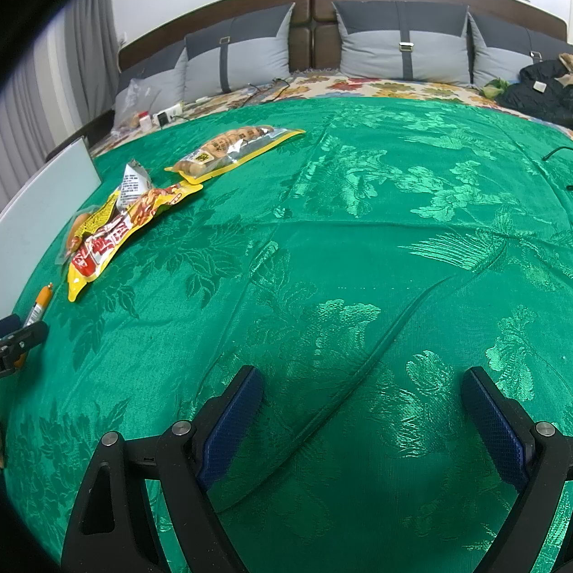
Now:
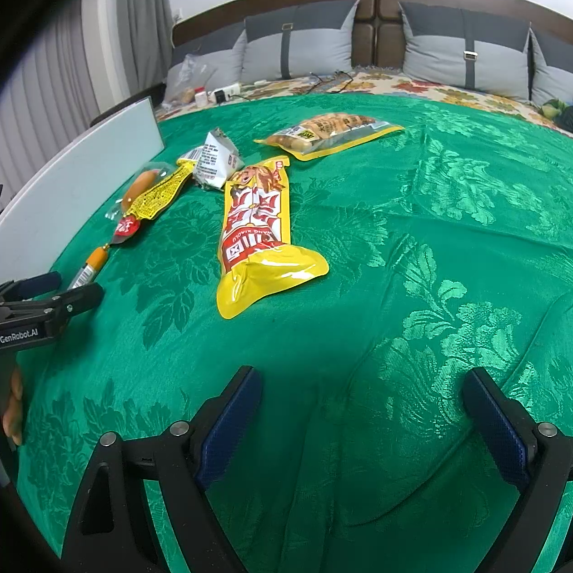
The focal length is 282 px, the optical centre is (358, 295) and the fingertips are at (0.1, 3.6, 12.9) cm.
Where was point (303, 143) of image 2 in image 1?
[198, 166]
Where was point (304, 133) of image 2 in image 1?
[201, 156]
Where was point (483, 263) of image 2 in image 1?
[344, 259]
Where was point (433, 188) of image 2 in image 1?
[313, 188]
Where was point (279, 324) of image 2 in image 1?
[154, 341]
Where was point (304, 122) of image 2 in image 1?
[205, 144]
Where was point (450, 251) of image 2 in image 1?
[311, 251]
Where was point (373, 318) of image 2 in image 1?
[223, 328]
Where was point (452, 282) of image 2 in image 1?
[304, 284]
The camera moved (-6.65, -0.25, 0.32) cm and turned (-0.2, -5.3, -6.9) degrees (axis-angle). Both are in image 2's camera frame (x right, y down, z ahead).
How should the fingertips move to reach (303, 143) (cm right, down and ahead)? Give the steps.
Same point in image 1: (198, 166)
Lens distortion: too large to triangulate
Depth ~ 22.7 cm
Right of the camera ~ -5.0 cm
Down from the camera ~ -13.8 cm
Offset = (right, down, depth) - fingertips = (-5.0, -13.8, 22.7) - (0.1, 3.6, 12.9) = (-5.1, -17.4, 9.8) cm
Between the fingers? no
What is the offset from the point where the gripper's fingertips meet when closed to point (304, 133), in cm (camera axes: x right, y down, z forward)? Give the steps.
Same point in image 1: (201, 156)
Lens distortion: too large to triangulate
Depth ~ 23.8 cm
Right of the camera ~ -5.3 cm
Down from the camera ~ -15.8 cm
Offset = (right, down, depth) - fingertips = (-5.3, -15.8, 23.8) - (0.1, 3.6, 12.9) = (-5.4, -19.4, 10.9) cm
Between the fingers? no
